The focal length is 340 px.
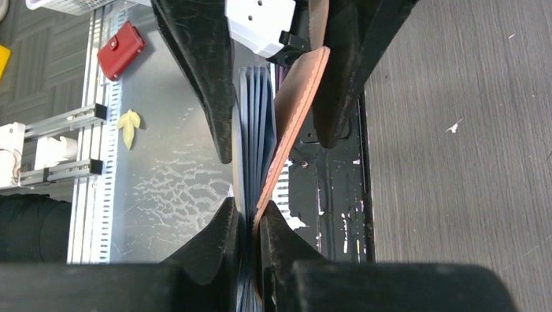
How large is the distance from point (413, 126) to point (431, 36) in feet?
0.388

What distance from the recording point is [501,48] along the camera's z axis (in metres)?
0.410

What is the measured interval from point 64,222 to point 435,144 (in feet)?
2.409

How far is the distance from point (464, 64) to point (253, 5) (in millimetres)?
266

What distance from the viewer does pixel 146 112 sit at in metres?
0.635

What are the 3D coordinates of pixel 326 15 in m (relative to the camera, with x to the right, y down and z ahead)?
(0.021, -0.060, 0.148)

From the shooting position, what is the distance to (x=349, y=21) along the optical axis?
133 mm

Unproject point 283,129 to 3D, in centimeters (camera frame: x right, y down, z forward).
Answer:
(0.2, -0.9, 11.7)

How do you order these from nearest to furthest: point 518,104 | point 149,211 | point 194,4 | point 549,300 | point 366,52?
point 194,4 → point 366,52 → point 549,300 → point 518,104 → point 149,211

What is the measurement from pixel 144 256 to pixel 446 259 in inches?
18.09

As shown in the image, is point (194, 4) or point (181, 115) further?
point (181, 115)

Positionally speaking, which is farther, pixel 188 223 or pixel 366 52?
pixel 188 223

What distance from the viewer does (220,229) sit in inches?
3.99

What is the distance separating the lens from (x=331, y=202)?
0.457 metres

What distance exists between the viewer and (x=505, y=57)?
0.406 meters

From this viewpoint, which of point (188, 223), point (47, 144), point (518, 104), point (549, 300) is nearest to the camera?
point (549, 300)

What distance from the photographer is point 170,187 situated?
1.887 ft

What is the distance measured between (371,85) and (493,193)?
0.194 metres

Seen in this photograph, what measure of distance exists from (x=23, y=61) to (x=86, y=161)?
2471mm

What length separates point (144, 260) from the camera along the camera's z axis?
570 millimetres

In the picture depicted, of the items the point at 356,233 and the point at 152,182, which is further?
the point at 152,182

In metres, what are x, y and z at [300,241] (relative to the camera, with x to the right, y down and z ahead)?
(0.006, 0.023, 0.091)

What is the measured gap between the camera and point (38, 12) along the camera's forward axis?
8.097ft
